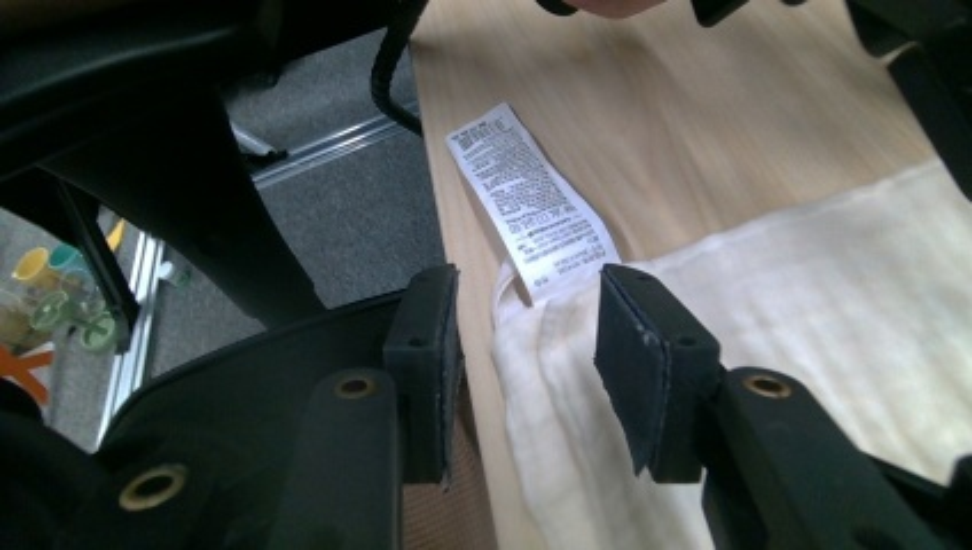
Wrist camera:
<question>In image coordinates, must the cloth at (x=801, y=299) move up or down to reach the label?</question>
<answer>Up.</answer>
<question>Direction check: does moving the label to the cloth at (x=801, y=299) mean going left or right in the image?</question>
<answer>Right.</answer>
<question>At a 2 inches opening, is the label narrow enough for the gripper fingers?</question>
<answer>Yep.</answer>
